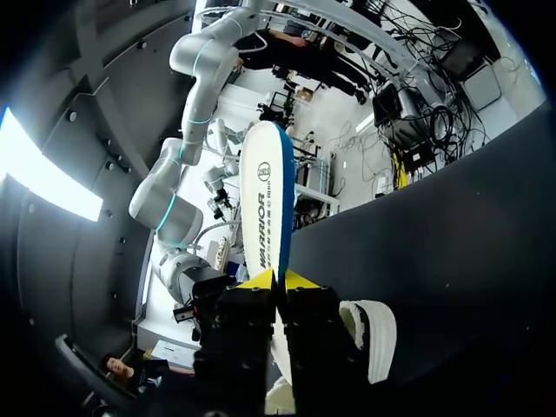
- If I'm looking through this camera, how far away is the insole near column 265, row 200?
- 11.5cm
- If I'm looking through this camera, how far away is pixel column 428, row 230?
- 14.4cm
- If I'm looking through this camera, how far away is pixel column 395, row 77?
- 71.4cm
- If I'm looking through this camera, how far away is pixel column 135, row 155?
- 257.9cm
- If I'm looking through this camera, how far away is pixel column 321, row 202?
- 178.6cm
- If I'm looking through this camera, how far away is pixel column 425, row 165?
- 72.4cm
